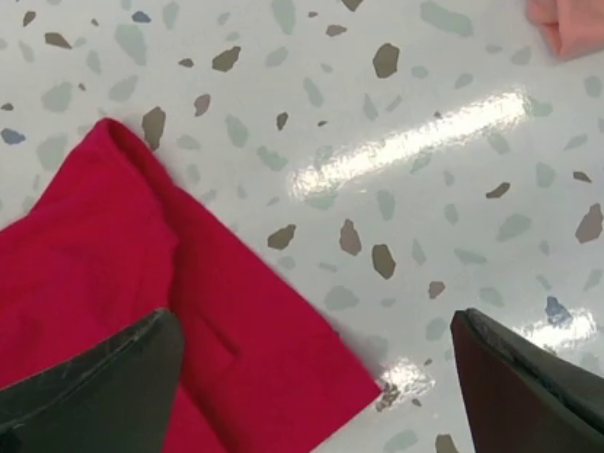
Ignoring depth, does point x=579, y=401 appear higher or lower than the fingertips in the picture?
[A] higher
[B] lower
B
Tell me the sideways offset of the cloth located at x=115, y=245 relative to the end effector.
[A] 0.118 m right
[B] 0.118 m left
B
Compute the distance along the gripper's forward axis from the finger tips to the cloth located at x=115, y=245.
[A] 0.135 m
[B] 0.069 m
A
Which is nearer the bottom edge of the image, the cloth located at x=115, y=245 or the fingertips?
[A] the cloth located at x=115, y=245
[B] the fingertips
B
